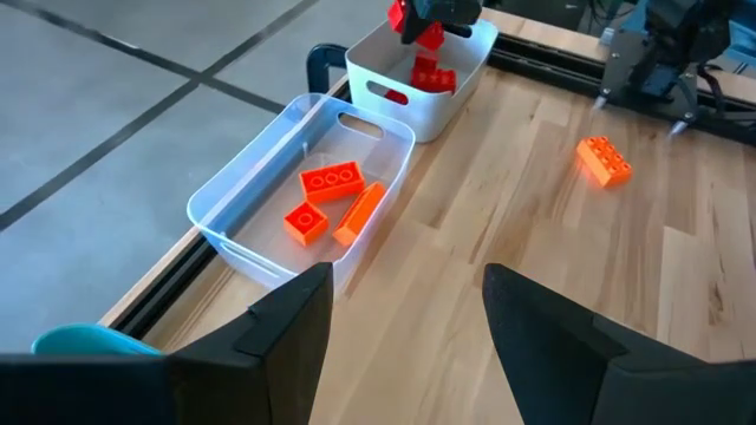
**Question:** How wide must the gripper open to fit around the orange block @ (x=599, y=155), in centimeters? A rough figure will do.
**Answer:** About 4 centimeters, judging by the image.

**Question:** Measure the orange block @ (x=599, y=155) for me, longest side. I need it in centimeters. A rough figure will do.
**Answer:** I make the orange block @ (x=599, y=155) about 7 centimeters.

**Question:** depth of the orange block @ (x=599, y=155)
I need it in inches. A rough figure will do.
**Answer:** 18 inches or so.

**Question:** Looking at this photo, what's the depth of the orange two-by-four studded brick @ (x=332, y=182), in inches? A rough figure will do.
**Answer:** It's 16 inches away.

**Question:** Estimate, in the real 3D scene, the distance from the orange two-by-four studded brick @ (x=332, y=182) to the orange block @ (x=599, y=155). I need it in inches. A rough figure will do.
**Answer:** Looks like 13 inches.

